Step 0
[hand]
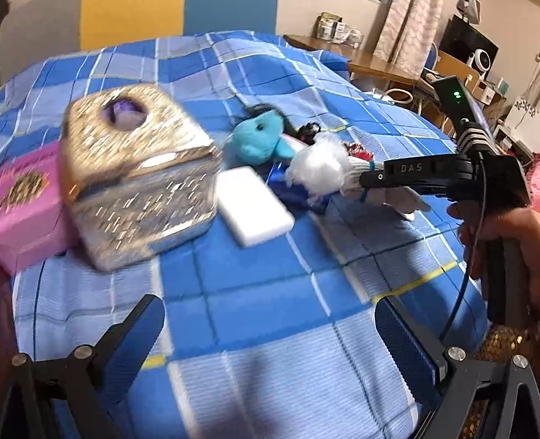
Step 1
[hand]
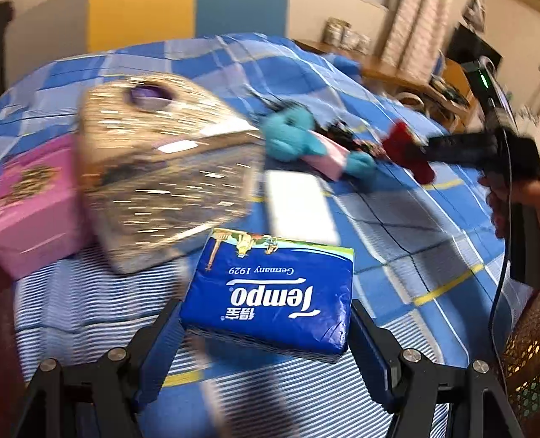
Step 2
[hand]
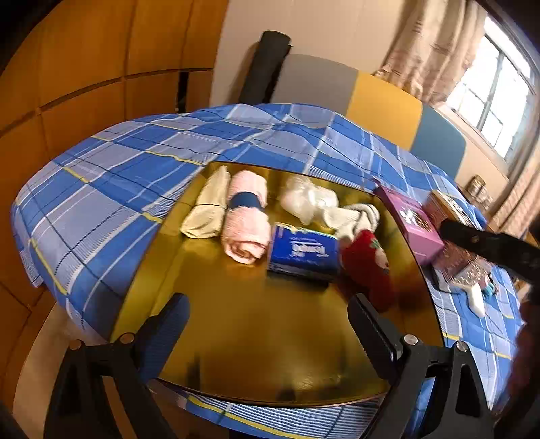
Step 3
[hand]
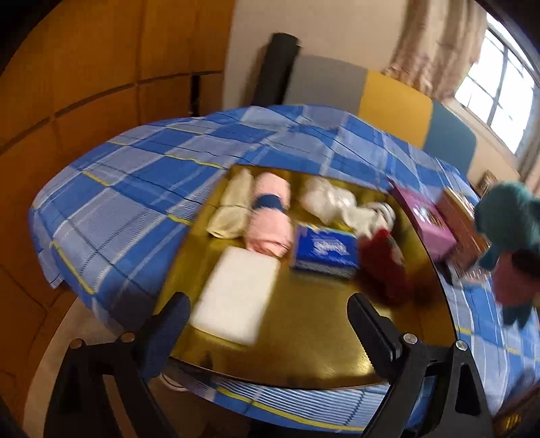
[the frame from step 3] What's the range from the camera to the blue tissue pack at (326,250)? 22.0 cm
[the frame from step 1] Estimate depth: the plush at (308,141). 29.4 cm
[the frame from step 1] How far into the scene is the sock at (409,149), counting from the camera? 28.1 cm
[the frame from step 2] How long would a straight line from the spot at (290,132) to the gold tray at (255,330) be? 56.8 cm
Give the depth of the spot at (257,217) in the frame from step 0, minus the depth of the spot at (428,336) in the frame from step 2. 11.1 cm
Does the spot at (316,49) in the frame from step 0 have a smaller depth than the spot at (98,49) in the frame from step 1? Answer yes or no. no
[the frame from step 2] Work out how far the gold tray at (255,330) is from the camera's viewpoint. 17.4 cm
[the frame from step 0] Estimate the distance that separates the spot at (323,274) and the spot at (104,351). 20.8 cm
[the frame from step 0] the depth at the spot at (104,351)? 6.5 cm
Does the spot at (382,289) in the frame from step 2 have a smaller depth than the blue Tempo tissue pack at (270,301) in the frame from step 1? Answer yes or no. no
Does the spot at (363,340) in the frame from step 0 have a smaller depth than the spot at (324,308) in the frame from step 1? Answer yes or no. no
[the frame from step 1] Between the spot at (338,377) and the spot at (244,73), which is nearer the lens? the spot at (338,377)
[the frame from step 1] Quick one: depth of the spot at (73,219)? 16.2 cm
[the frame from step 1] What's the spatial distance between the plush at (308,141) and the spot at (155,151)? 20.4 cm
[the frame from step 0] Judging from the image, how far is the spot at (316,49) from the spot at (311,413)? 120.8 cm
